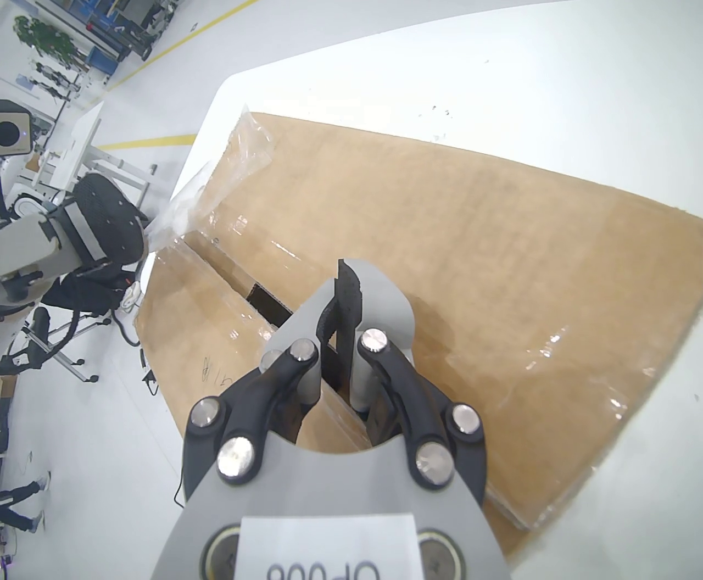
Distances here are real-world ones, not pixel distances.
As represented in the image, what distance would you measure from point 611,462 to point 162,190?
2716mm

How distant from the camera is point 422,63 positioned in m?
0.346

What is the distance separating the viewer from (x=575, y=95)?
0.239 m

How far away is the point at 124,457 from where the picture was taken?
1.560 m

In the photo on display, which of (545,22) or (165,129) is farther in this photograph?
(165,129)

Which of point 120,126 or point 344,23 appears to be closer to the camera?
point 344,23

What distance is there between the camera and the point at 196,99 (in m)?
2.217

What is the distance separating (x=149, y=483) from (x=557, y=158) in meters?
2.177

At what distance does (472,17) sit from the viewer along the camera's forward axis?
320 mm

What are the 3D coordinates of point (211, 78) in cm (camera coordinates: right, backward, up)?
(-114.2, -217.8, 170.6)

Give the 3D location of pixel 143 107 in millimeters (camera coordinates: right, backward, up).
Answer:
(-2370, -2943, 1991)

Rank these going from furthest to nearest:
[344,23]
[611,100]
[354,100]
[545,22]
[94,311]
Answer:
1. [94,311]
2. [344,23]
3. [354,100]
4. [545,22]
5. [611,100]

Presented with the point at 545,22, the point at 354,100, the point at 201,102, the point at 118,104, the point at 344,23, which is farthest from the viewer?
the point at 118,104

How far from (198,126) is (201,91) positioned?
1.507 ft

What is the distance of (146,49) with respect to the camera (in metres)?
3.651

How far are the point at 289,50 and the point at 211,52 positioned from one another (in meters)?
1.261

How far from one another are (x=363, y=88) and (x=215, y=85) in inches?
94.56

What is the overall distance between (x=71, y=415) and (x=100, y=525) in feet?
3.450

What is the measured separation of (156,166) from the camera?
7.492 feet

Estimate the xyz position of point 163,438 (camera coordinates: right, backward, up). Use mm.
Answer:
(-1011, -1404, -912)

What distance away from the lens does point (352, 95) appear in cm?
40.2

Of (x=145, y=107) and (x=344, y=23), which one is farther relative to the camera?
(x=145, y=107)

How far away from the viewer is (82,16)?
3.654m
